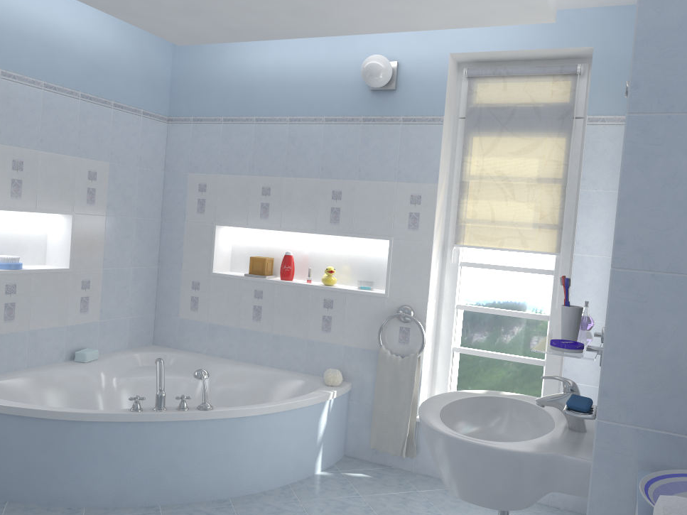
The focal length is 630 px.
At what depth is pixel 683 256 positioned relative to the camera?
51.3 inches

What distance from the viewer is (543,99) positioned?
348 cm

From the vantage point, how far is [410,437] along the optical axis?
3608 millimetres

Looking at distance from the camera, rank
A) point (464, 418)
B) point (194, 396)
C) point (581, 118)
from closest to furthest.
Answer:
point (464, 418), point (581, 118), point (194, 396)

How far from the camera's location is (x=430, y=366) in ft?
12.3

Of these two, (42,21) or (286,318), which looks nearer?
(42,21)

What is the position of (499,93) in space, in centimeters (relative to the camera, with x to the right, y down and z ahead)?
(89, -93, 358)

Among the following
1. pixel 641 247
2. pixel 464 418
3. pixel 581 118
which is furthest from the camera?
pixel 581 118

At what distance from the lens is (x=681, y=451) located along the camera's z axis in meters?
1.31

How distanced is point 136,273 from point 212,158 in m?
0.93

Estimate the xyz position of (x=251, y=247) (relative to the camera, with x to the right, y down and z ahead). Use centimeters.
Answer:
(-63, -7, 433)

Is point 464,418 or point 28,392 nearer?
point 464,418

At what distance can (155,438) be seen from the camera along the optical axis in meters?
2.95

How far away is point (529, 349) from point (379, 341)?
850 millimetres

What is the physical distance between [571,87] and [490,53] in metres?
0.48

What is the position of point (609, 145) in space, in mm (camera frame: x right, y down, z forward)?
(1349, -565, 3180)

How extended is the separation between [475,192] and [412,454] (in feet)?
5.10

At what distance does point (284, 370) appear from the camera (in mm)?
3989

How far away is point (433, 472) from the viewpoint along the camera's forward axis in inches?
141

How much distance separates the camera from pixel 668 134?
1312mm

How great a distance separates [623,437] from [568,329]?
42cm

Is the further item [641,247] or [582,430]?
[582,430]

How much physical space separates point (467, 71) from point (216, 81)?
1676 millimetres
